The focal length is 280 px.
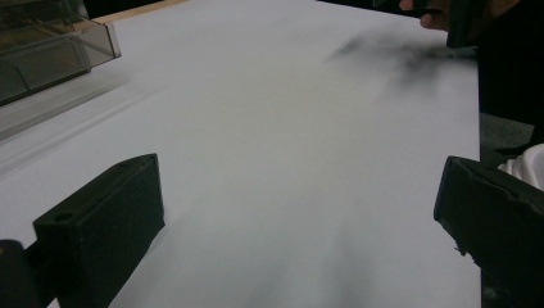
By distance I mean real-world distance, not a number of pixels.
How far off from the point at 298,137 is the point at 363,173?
0.061 m

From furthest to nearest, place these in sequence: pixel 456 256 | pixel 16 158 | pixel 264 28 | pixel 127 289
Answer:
1. pixel 264 28
2. pixel 16 158
3. pixel 456 256
4. pixel 127 289

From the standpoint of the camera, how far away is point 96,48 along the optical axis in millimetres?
232

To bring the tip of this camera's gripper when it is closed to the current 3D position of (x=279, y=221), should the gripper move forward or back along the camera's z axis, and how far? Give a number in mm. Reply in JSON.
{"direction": "forward", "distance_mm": 59}

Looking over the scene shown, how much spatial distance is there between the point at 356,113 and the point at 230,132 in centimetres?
12.2

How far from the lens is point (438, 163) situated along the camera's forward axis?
220 mm

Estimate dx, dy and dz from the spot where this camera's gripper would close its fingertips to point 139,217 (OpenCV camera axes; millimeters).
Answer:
(-46, 10, -37)

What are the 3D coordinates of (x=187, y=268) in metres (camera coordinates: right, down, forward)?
(-0.045, 0.061, 0.147)

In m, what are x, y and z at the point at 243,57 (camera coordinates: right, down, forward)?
(-0.036, -0.122, 0.350)

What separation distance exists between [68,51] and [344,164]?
23.1 cm

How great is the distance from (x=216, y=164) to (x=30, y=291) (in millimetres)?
157

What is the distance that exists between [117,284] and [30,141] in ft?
0.692

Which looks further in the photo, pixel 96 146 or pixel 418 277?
pixel 96 146

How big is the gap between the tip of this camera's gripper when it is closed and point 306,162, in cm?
10.1

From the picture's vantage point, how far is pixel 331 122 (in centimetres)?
25.4

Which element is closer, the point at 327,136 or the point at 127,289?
the point at 127,289

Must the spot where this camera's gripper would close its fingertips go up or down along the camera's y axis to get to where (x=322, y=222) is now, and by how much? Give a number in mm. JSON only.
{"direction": "down", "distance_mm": 35}

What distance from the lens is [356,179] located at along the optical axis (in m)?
0.203

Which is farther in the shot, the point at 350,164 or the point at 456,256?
the point at 350,164

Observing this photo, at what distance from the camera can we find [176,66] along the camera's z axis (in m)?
0.322

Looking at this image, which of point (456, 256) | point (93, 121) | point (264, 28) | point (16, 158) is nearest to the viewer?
point (456, 256)

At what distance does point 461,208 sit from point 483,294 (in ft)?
0.396

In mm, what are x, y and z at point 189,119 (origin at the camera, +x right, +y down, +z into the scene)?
(-73, -30, 246)

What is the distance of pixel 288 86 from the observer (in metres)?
0.300

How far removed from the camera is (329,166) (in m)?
0.211

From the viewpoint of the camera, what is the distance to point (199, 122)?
24.3 centimetres

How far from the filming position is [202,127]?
0.238 m
